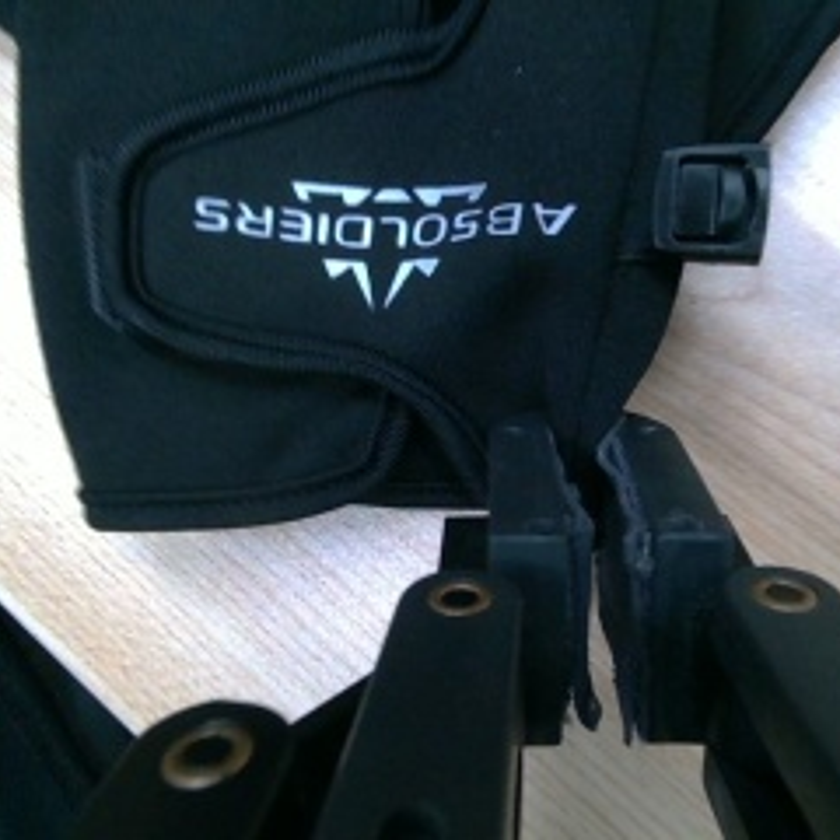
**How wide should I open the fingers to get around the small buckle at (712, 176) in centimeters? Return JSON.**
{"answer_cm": 1.1}

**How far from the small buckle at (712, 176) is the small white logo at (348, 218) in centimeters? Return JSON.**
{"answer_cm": 3.8}

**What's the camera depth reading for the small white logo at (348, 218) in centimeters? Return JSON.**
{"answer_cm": 8.1}

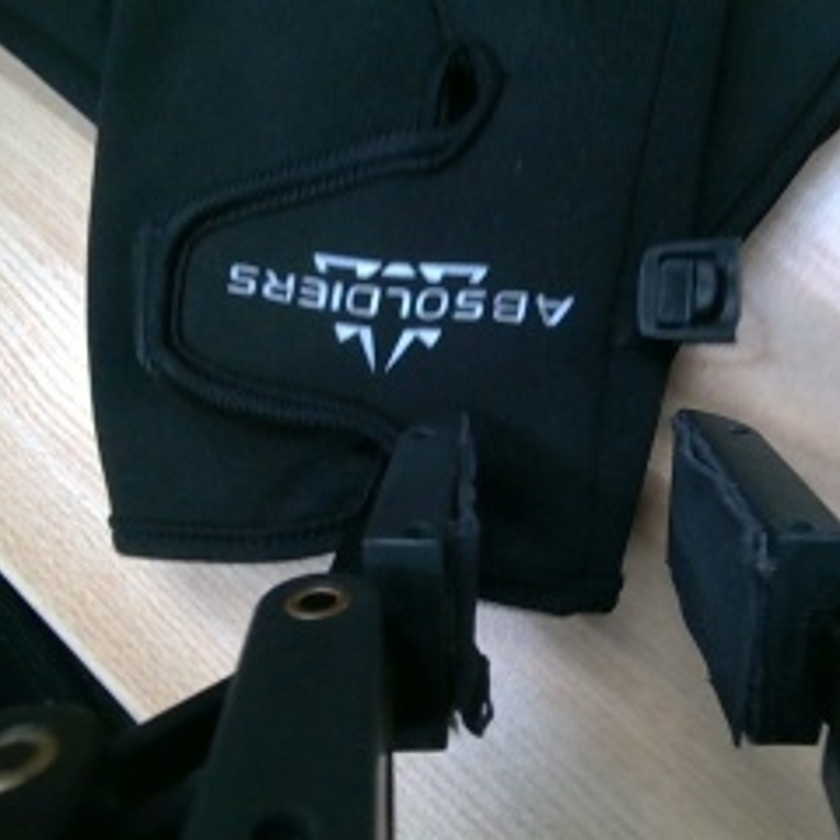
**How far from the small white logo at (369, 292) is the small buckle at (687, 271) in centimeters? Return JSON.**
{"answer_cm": 4.4}

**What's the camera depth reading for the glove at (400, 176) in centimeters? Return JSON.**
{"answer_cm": 10.7}

